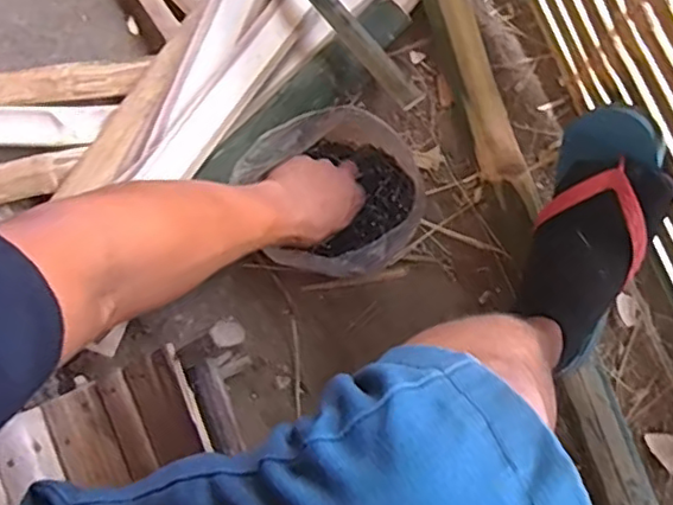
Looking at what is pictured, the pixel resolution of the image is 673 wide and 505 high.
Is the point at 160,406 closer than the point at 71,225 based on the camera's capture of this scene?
No

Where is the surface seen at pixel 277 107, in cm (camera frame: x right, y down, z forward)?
(-5.9, -15.3, 72.6)

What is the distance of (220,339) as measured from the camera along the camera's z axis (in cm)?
56.5

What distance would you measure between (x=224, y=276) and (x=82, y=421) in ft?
0.65

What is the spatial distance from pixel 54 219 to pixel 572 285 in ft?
1.38

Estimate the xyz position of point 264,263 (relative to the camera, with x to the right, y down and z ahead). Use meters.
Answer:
(-0.073, 0.011, 0.744)

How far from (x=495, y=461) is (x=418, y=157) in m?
0.54

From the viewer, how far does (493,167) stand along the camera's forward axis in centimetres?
71.1

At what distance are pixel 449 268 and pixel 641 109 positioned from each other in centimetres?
25.0

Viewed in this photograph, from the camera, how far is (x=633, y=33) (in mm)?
561

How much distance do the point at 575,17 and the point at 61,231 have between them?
517 mm

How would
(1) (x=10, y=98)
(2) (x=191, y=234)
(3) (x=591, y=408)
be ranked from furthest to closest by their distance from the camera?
(1) (x=10, y=98) > (3) (x=591, y=408) > (2) (x=191, y=234)

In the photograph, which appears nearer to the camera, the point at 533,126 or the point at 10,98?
the point at 533,126

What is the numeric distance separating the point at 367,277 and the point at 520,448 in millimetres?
497

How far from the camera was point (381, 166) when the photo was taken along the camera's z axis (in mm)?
723

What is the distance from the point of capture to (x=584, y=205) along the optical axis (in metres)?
0.60

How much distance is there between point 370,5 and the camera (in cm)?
75.9

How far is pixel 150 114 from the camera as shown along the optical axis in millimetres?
748

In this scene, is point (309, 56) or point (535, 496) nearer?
point (535, 496)

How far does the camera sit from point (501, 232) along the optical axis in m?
0.70

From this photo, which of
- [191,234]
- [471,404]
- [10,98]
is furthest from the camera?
[10,98]

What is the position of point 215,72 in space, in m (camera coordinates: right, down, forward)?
(-0.124, -0.191, 0.741)

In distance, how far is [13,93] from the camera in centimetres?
79.3
